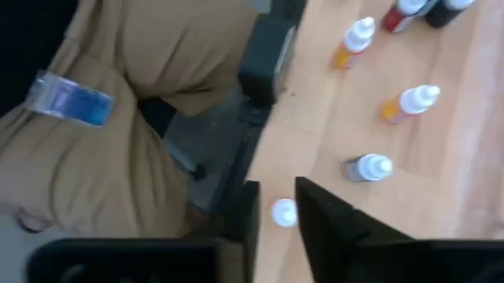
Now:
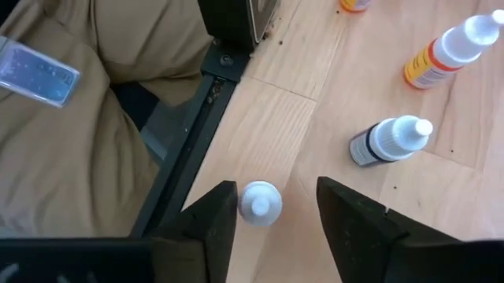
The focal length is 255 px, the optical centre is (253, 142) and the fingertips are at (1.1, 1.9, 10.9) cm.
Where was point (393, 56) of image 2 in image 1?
[374, 99]
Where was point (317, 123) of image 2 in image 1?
[322, 151]
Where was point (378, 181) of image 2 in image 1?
[365, 191]
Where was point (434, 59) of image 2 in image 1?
[399, 108]
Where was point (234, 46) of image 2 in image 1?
[260, 99]
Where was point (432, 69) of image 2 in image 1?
[399, 113]
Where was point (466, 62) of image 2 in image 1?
[419, 112]
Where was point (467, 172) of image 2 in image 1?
[427, 181]
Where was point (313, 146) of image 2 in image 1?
[320, 168]
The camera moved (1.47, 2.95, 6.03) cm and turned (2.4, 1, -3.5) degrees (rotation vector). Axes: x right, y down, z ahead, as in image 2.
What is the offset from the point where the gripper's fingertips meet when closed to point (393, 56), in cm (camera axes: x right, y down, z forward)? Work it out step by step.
In image 1: (374, 99)
Lens distortion: small
Corrected for the turn = (374, 99) rotated by (-2.4, -1, 3.5) degrees = (370, 117)
Disparity in y = 117 - 56 = 61 px
Pixels from centre = 117 - 142 = -25 px
Depth = (focal length * move down - pixels from centre * move ahead) / disparity = (255 * 2.95 - (-25) * 6.03) / 61 = (752.25 - (-150.75)) / 61 = 903 / 61 = 14.8 cm
Right of the camera = (x - centre x) * depth / focal length = (393 - 253) * 14.8 / 255 = 8.1 cm
Down from the camera = (y - centre y) * depth / focal length = (56 - 142) * 14.8 / 255 = -5.0 cm
Offset = (right, down, depth) - fingertips = (8.1, -5.0, 14.8) - (1.1, 1.9, 10.9) = (7.0, -6.9, 3.9) cm
Between the fingers? no
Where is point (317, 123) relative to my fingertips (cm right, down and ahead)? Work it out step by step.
In image 1: (322, 151)
Lens distortion: small
Corrected for the turn = (322, 151) rotated by (-2.4, -1, 3.5) degrees = (316, 166)
Disparity in y = 166 - 123 = 43 px
Pixels from centre = 166 - 142 = 24 px
Depth = (focal length * move down - pixels from centre * move ahead) / disparity = (255 * 2.95 - 24 * 6.03) / 43 = (752.25 - 144.72) / 43 = 607.53 / 43 = 14.1 cm
Right of the camera = (x - centre x) * depth / focal length = (317 - 253) * 14.1 / 255 = 3.5 cm
Down from the camera = (y - centre y) * depth / focal length = (123 - 142) * 14.1 / 255 = -1.1 cm
Offset = (right, down, depth) - fingertips = (3.5, -1.1, 14.1) - (1.1, 1.9, 10.9) = (2.4, -3.0, 3.2) cm
Between the fingers? no
